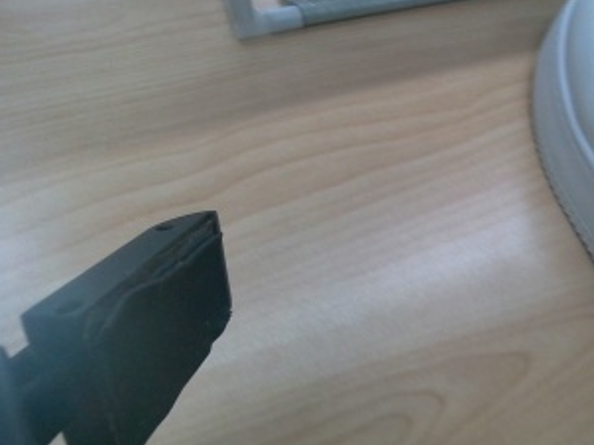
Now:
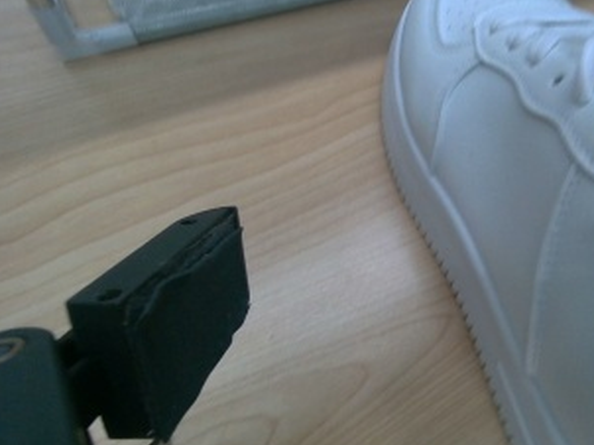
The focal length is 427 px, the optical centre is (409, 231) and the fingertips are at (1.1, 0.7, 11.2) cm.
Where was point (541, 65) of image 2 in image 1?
out of view
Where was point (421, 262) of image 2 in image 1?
[578, 260]
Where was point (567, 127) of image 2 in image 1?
out of view
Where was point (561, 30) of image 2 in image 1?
out of view
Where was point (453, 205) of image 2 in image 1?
out of view
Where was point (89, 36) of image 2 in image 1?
[264, 15]
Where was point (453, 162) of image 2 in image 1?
out of view
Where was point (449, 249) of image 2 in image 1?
out of view
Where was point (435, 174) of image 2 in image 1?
out of view
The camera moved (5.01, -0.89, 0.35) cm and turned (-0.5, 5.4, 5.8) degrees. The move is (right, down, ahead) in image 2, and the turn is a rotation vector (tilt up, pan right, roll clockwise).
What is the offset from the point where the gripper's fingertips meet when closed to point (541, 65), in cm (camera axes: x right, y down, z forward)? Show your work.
In image 1: out of view, so can't triangulate
Depth by eye ≈ 13.6 cm
Right of the camera = (x - centre x) × depth / focal length = (541 - 409) × 13.6 / 427 = 4.2 cm
Down from the camera = (y - centre y) × depth / focal length = (65 - 231) × 13.6 / 427 = -5.3 cm
From the fingertips = (right, down, depth) - fingertips = (4.2, -5.3, 13.6) - (1.1, 0.7, 11.2) = (3.1, -6.0, 2.4) cm
Between the fingers? no
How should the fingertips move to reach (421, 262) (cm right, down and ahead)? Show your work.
In image 1: (578, 260)
Lens distortion: small
With the camera's turn undone = (578, 260) rotated by (0.5, -5.4, -5.8) degrees = (535, 241)
Parallax in x = 535 - 421 = 114 px
Pixels from centre = 535 - 409 = 126 px
Depth = (focal length × move right - pixels from centre × move ahead) / parallax = (427 × 5.01 - 126 × 0.35) / 114 = (2139.27 - 44.1) / 114 = 2095.17 / 114 = 18.4 cm
Right of the camera = (x - centre x) × depth / focal length = (421 - 409) × 18.4 / 427 = 0.5 cm
Down from the camera = (y - centre y) × depth / focal length = (262 - 231) × 18.4 / 427 = 1.3 cm
From the fingertips = (right, down, depth) - fingertips = (0.5, 1.3, 18.4) - (1.1, 0.7, 11.2) = (-0.6, 0.6, 7.2) cm
Between the fingers? no
